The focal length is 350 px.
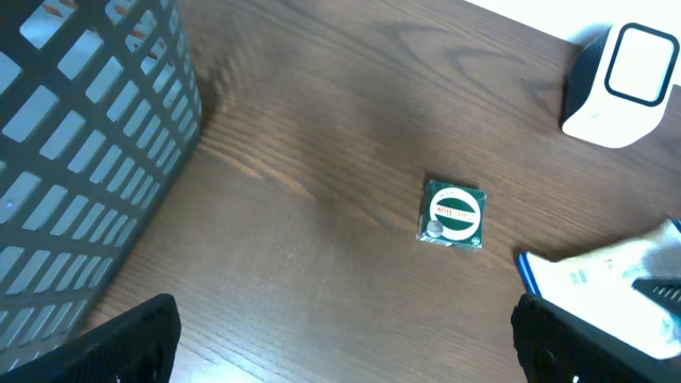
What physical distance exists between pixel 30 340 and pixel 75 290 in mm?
38

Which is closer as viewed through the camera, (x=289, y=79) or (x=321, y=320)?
(x=321, y=320)

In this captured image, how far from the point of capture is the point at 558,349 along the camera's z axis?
71 millimetres

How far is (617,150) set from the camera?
0.442 metres

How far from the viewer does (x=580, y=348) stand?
6.7 cm

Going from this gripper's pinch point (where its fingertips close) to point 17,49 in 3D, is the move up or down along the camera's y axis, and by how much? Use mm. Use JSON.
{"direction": "up", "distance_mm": 89}

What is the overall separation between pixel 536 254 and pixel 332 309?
23.9 centimetres

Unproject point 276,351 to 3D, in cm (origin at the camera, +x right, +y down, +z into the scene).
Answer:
(-6.5, 15.4, 33.3)

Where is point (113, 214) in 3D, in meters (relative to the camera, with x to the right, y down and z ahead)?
(-0.173, 0.017, 0.258)

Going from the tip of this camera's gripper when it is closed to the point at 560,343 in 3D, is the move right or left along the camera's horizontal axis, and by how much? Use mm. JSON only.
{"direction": "right", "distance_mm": 46}

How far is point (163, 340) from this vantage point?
0.090 m

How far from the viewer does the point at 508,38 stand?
0.473m

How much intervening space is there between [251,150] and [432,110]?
0.224 m

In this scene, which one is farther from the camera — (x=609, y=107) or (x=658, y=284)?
(x=609, y=107)

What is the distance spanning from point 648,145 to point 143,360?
23.21 inches

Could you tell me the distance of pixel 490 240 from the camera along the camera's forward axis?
388 millimetres

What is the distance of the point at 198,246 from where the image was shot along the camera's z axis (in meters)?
0.351

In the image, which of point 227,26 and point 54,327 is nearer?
point 54,327

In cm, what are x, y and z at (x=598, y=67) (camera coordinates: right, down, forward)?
(29.0, -14.2, 38.8)

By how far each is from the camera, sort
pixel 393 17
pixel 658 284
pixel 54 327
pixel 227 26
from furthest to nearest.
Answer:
pixel 393 17
pixel 227 26
pixel 658 284
pixel 54 327

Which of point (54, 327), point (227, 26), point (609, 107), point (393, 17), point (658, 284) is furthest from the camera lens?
point (393, 17)

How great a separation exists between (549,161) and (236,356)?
0.419m

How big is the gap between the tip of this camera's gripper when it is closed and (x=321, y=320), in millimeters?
268

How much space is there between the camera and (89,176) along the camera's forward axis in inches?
8.17

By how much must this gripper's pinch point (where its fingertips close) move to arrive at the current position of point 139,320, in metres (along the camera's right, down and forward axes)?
(-0.047, -0.003, -0.014)

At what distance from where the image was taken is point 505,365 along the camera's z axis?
1.155 ft

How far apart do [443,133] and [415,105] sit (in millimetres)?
48
